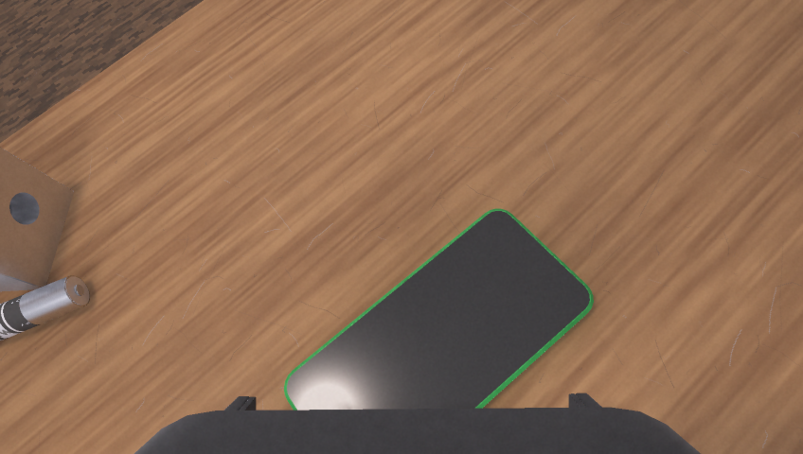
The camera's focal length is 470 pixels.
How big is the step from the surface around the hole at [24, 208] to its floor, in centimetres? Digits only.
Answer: 1.7
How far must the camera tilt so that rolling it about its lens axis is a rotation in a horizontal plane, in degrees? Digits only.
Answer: 25
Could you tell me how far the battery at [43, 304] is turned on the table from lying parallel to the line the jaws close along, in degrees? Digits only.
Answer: 21
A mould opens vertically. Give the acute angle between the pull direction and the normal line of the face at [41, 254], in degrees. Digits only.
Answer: 90
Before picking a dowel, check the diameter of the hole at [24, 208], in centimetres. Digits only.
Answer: 1.8
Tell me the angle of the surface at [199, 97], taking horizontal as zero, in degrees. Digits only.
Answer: 0
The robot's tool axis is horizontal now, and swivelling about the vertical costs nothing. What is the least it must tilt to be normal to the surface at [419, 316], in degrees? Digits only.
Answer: 90
